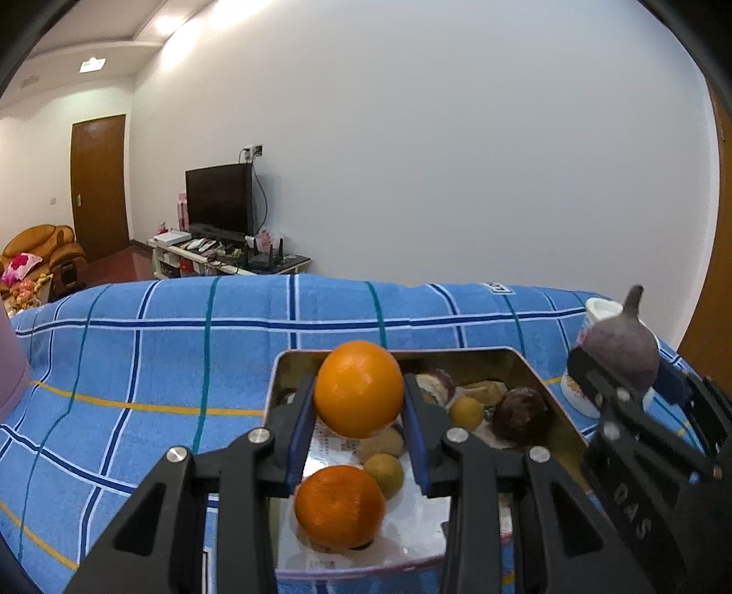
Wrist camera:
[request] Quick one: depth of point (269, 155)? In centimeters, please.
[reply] Its depth is about 139.0 centimeters.
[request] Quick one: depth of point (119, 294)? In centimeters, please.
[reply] Its depth is about 22.1 centimeters.
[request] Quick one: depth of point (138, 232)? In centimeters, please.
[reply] Its depth is about 278.7 centimeters.
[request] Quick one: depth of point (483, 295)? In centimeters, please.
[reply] Its depth is about 28.3 centimeters.
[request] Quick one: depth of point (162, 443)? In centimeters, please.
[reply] Its depth is about 15.3 centimeters.
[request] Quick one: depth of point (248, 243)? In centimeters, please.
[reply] Its depth is about 144.3 centimeters.
